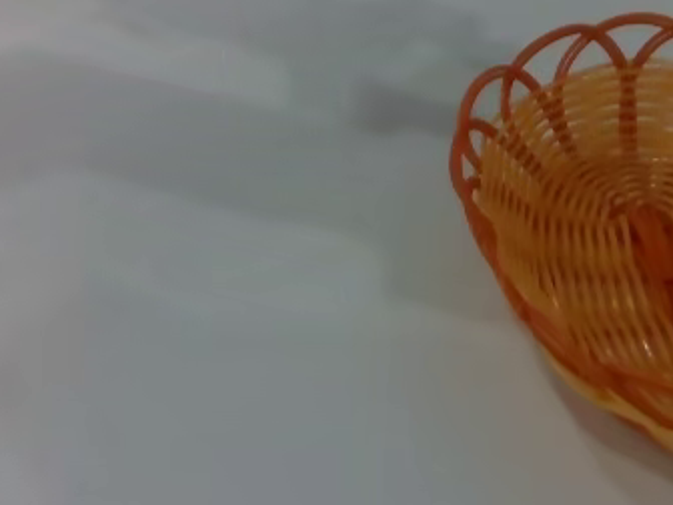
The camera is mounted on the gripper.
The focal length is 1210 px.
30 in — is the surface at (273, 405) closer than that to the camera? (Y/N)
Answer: Y
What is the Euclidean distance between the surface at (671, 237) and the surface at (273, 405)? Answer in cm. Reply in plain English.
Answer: A straight line from the surface at (671, 237) to the surface at (273, 405) would be 13.6 cm long.
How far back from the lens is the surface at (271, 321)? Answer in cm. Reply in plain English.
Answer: The range from the camera to the surface at (271, 321) is 39.2 cm.
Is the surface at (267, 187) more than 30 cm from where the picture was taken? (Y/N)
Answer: Y
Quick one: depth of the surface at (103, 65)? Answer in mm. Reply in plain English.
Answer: The surface at (103, 65) is at a depth of 531 mm.
